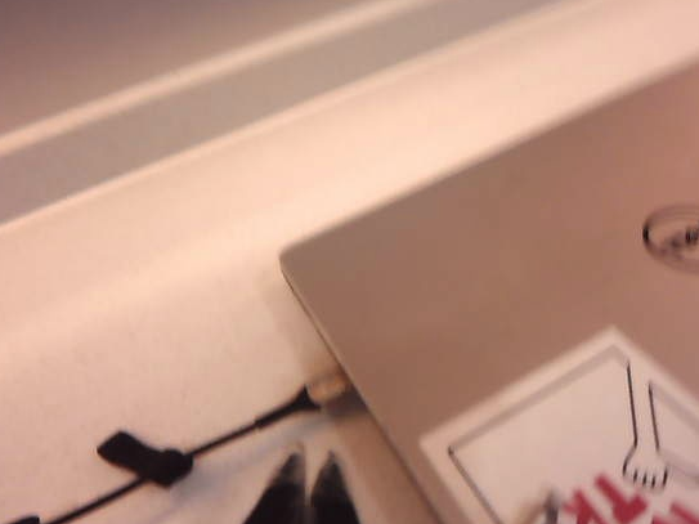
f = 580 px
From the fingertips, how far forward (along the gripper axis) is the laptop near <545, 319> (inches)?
5.3 in
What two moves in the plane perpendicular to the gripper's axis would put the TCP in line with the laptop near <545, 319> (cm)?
right by 8.2 cm, down by 6.8 cm
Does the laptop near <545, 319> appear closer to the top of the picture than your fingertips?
yes
